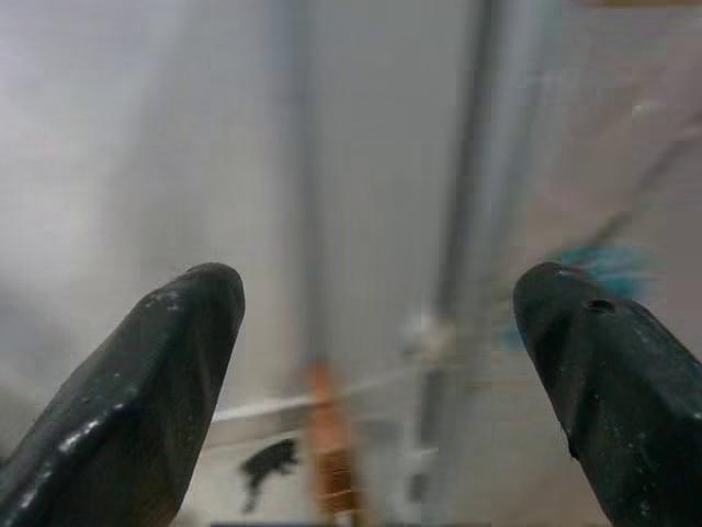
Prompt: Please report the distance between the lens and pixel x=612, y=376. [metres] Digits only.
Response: 0.068

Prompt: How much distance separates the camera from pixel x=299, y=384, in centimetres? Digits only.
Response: 90.8

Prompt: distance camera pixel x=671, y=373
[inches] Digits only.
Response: 2.4

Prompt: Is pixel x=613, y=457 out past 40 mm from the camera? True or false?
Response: true

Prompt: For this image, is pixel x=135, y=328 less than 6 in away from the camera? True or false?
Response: true

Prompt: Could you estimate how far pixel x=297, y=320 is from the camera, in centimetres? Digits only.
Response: 83.6

